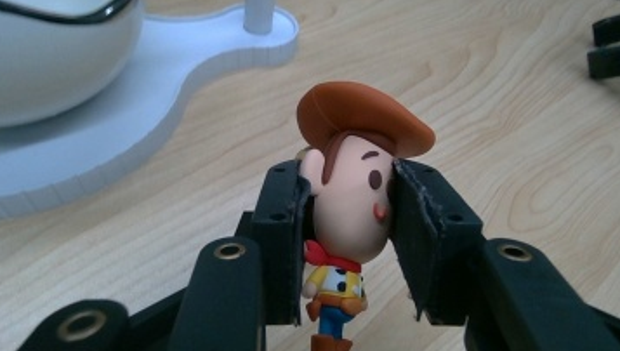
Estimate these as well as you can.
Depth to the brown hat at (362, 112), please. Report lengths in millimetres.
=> 95 millimetres.
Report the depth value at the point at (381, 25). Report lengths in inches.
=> 12.6 inches.
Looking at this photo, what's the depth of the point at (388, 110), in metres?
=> 0.094 metres.
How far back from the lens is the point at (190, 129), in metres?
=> 0.215 metres.
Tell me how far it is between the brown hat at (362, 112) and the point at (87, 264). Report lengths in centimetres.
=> 13.7 centimetres.
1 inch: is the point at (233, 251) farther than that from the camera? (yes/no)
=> Yes.
